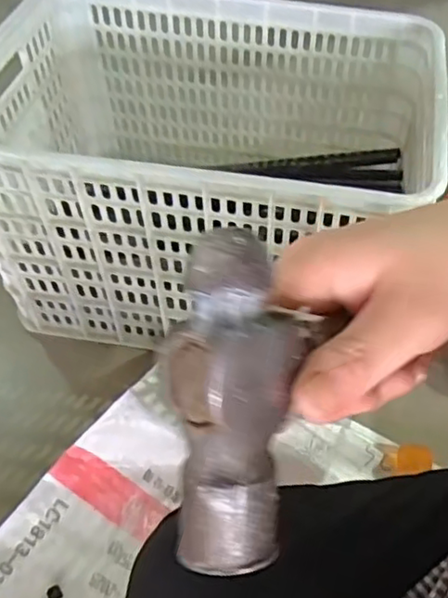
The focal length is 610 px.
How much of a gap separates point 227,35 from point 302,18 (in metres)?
0.12

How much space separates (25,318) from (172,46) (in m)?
0.51

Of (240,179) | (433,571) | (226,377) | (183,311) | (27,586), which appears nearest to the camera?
(226,377)

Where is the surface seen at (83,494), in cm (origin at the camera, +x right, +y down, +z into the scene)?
(-18.4, 25.9, 85.2)

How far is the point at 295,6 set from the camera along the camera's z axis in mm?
919

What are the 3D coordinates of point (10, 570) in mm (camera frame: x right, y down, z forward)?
(-257, 329, 791)

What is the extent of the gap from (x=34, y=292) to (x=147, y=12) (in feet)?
1.55

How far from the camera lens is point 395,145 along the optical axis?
106.1cm

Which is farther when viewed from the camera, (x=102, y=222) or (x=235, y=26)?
(x=235, y=26)

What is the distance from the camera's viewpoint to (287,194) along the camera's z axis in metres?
0.68

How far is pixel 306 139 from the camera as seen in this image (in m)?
1.11

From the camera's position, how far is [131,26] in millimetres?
1011

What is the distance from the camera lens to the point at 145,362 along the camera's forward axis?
3.285ft

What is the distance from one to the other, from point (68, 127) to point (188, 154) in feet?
0.78

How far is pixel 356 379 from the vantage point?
201mm

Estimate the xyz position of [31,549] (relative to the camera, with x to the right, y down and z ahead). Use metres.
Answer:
(-0.238, 0.311, 0.807)

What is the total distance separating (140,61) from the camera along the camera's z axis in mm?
1058

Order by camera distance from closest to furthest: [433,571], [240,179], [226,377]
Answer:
[226,377] → [433,571] → [240,179]

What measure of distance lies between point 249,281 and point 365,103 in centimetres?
93.1

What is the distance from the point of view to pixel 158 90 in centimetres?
109.0

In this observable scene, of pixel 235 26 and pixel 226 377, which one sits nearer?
pixel 226 377

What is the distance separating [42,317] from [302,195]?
522 millimetres

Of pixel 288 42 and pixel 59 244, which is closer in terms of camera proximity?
pixel 59 244
